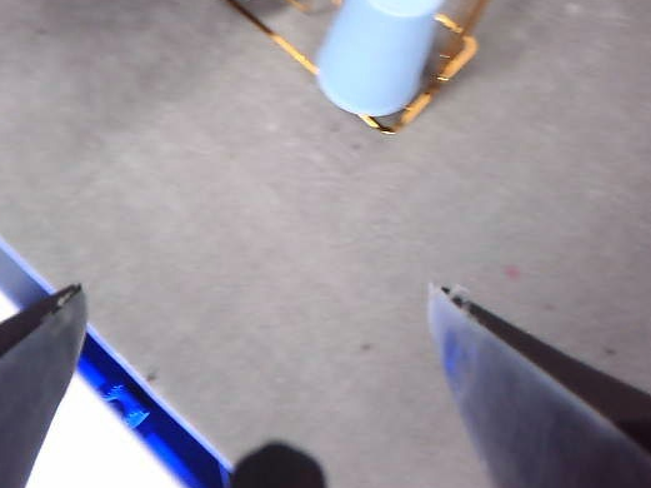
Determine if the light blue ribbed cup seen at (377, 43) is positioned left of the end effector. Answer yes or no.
no

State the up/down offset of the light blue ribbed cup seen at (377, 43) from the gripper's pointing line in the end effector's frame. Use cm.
up by 2.8cm

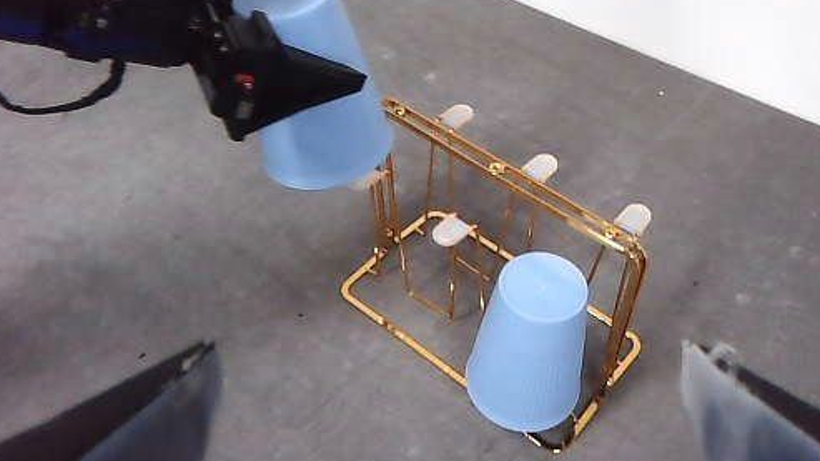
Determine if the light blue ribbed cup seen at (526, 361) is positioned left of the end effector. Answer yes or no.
no

